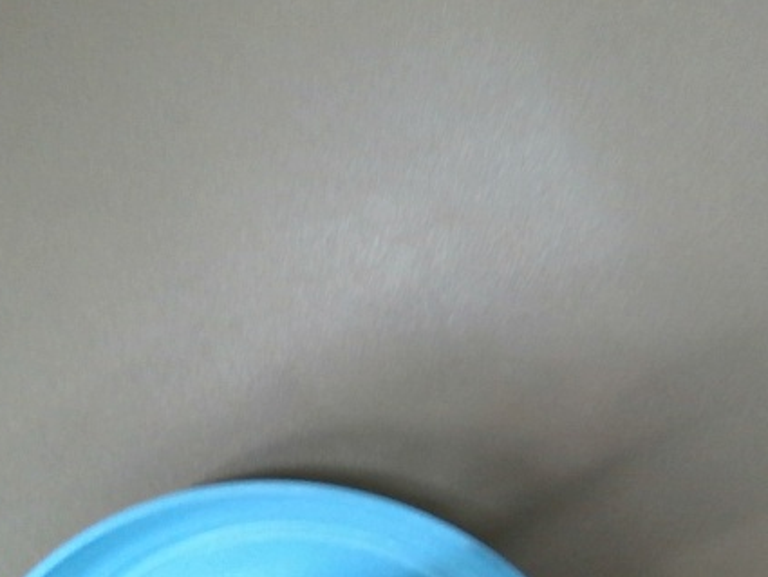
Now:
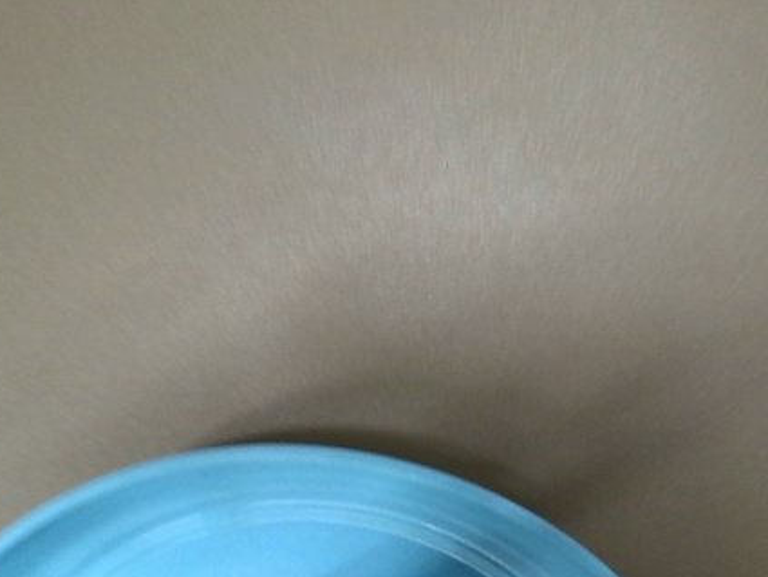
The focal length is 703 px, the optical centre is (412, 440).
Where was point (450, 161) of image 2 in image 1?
[402, 260]
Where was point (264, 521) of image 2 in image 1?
[258, 540]
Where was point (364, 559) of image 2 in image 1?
[336, 569]
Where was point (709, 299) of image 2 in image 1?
[604, 364]
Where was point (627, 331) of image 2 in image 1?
[542, 390]
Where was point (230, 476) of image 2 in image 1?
[232, 505]
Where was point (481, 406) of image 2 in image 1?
[429, 448]
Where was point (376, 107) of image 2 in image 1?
[344, 219]
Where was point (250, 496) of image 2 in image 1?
[247, 520]
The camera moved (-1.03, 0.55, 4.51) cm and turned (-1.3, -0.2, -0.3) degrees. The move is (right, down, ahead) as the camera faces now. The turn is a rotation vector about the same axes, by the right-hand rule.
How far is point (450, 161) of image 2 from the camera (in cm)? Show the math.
In image 1: (402, 260)
Lens distortion: small
Without the rotation = (402, 260) rotated by (1.3, 0.2, 0.3) degrees = (405, 243)
Shift in y = 243 − 161 = 82 px
Pixels from centre = 243 − 440 = -197 px
Depth = (focal length × move down − pixels from centre × move ahead) ÷ shift = (703 × 0.55 − (-197) × 4.51) ÷ 82 = (386.65 − (-888.47)) ÷ 82 = 1275.12 ÷ 82 = 15.6 cm
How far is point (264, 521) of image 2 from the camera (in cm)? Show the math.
In image 1: (258, 540)
Lens distortion: small
Without the rotation = (258, 540) rotated by (1.3, 0.2, 0.3) degrees = (261, 523)
Shift in x = 261 − 264 = -3 px, too small to triangulate
Depth ≈ 15.7 cm
